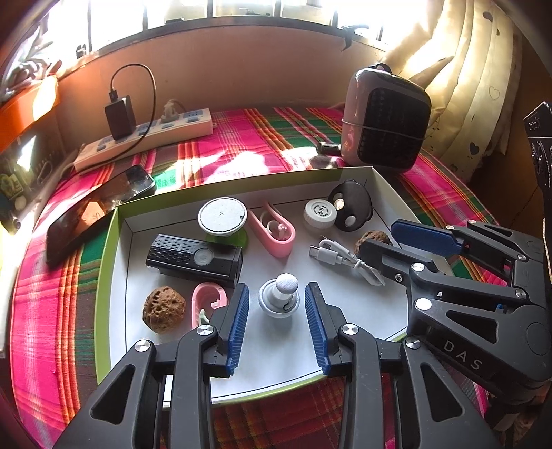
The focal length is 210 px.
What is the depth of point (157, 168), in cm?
23.2
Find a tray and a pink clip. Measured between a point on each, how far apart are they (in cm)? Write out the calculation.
Tray: pixel (276, 360), depth ≈ 11.3 cm
Pink clip: pixel (276, 236), depth ≈ 15.7 cm
Difference across the image ≈ 7.5 cm
Depth difference = 15.7 - 11.3 = 4.4 cm
Distance = sqrt(difference across the image^2 + depth difference^2) = sqrt(7.5^2 + 4.4^2) = 8.7 cm
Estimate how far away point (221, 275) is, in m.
0.123
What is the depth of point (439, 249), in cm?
11.5
